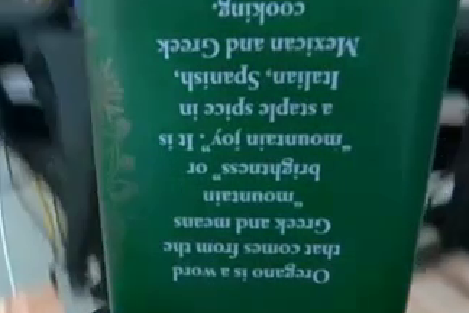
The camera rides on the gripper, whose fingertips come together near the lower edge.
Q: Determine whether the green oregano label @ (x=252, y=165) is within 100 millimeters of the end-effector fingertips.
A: yep
